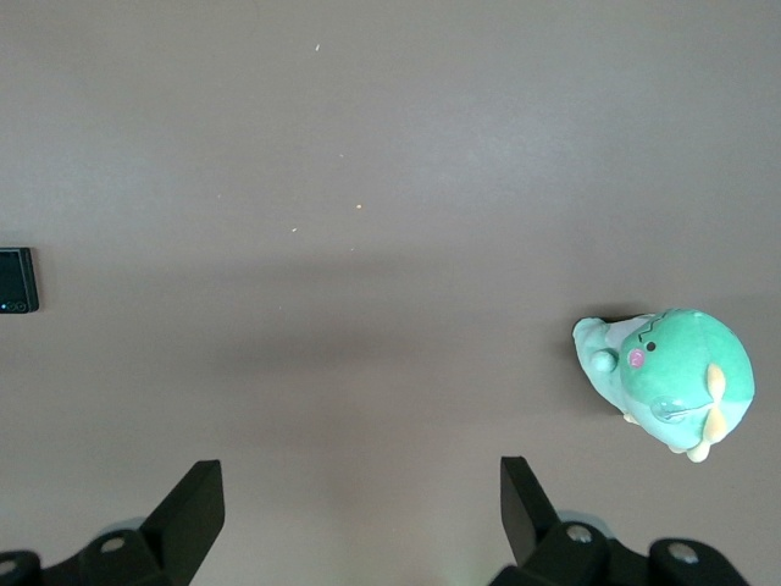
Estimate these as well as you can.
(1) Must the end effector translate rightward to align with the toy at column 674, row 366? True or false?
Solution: true
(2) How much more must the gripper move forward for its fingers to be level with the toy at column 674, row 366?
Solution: The toy at column 674, row 366: 22.6 cm.
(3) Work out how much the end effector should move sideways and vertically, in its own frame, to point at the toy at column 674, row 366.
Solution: Shift 24.9 cm right and 2.7 cm down.
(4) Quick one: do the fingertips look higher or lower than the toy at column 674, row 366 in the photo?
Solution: In the photo, the fingertips appear lower than the toy at column 674, row 366.
